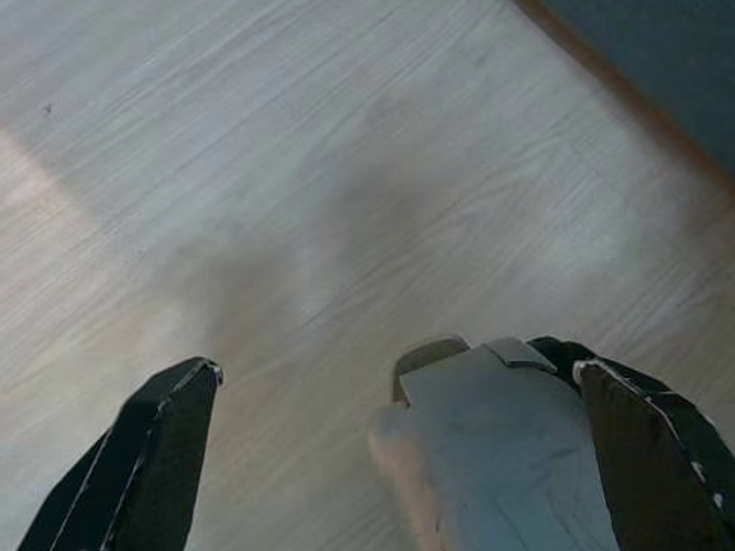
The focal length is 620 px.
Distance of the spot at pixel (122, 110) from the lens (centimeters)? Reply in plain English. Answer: The camera sees the spot at pixel (122, 110) at a depth of 56 cm.
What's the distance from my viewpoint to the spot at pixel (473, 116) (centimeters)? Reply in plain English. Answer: The camera is separated from the spot at pixel (473, 116) by 57 cm.
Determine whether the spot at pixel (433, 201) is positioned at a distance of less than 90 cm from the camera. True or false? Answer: true
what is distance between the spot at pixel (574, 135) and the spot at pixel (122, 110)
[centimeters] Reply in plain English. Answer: Going straight from the spot at pixel (574, 135) to the spot at pixel (122, 110) covers 41 cm.
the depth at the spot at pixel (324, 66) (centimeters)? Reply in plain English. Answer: Measured from the camera, the spot at pixel (324, 66) is 57 cm away.
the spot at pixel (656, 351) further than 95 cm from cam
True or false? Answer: false
